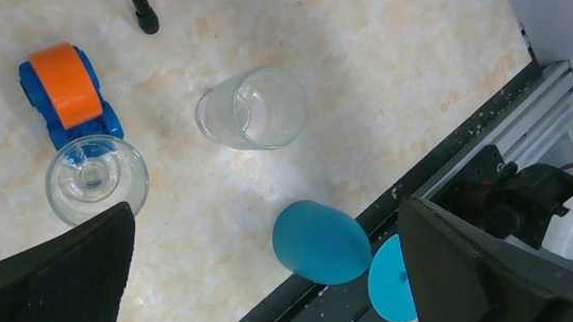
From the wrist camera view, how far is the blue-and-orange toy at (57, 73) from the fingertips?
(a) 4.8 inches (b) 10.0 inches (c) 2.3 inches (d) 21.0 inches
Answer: b
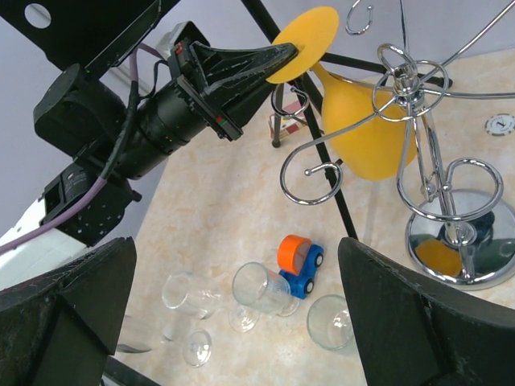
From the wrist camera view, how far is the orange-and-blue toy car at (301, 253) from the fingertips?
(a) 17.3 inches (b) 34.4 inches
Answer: a
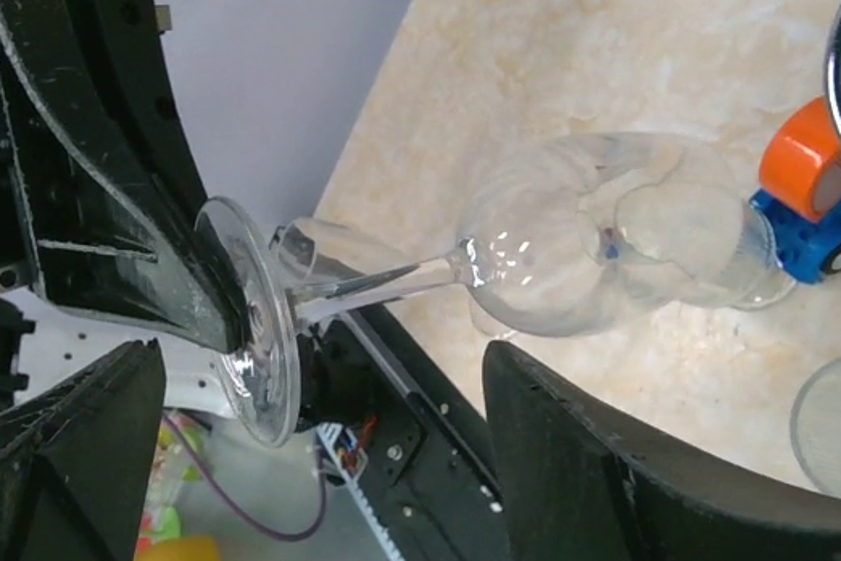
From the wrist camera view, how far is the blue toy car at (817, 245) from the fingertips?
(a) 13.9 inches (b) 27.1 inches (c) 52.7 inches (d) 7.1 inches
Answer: a
